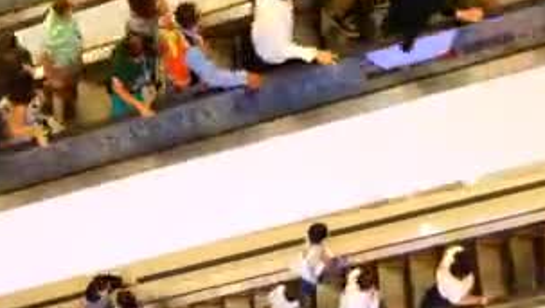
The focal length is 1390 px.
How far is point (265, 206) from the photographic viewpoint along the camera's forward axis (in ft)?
32.1

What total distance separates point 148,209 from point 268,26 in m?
1.88

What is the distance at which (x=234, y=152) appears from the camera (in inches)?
364

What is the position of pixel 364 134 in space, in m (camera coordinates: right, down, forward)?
(0.60, -0.13, 9.14)

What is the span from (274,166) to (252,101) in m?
0.56

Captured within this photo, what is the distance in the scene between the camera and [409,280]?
11461 millimetres

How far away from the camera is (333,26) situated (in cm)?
922

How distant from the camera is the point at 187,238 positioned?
1001cm

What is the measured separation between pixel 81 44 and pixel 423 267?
356cm

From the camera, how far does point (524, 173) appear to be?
11326 millimetres

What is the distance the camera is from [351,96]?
8.94 m

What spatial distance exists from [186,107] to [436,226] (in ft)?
10.4

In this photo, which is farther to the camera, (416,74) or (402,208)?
(402,208)

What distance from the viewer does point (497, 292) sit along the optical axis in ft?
36.0

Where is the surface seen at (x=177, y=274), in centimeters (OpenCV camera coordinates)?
(-84, 107, 1226)

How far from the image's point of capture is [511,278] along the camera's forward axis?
1110 cm

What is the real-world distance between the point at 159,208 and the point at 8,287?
5.34 ft

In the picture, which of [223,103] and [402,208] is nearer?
[223,103]

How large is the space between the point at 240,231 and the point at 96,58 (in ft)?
5.45

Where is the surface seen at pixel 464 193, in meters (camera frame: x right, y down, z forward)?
(1.57, 0.33, 11.50)
